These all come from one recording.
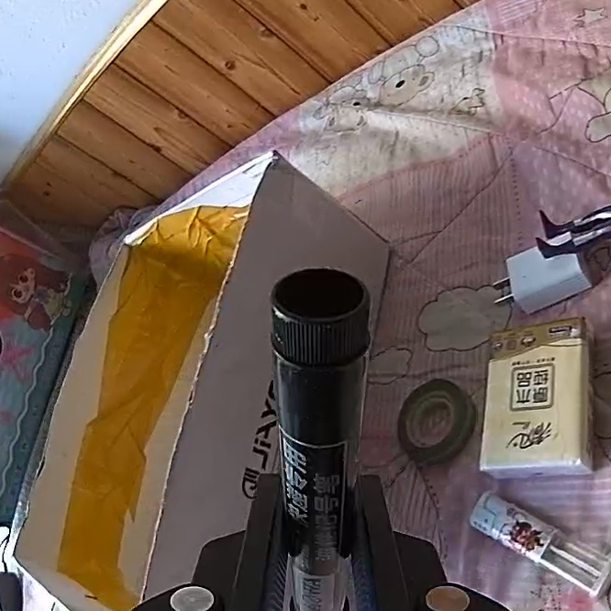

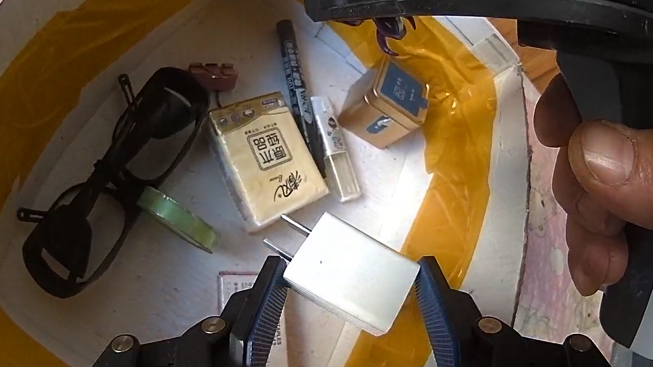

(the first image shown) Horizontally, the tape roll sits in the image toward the right.
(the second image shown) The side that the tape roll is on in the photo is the left.
